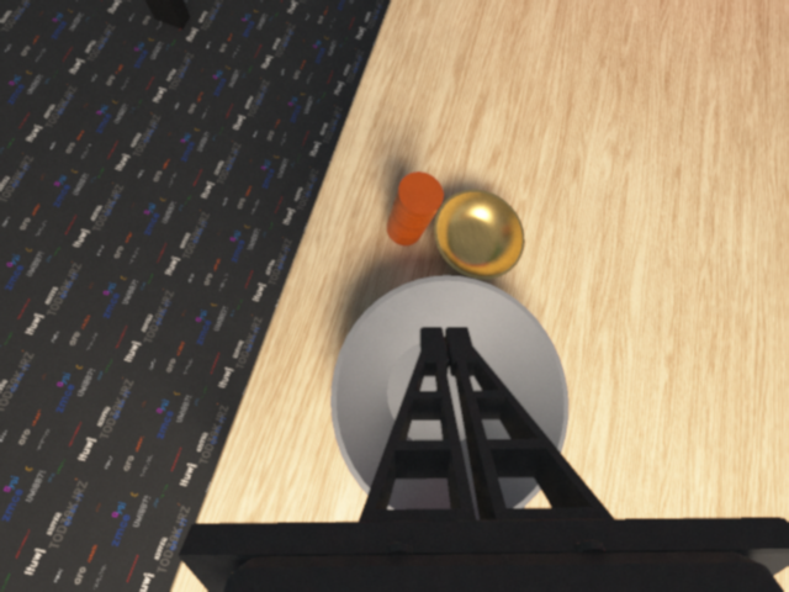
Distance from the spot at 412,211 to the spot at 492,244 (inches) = 4.9 in
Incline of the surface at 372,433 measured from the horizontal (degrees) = 47 degrees
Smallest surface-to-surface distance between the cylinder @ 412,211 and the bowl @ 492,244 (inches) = 0.2 in
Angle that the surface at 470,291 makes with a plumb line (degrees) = 41 degrees
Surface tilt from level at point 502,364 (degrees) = 47 degrees
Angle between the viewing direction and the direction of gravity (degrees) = 15 degrees
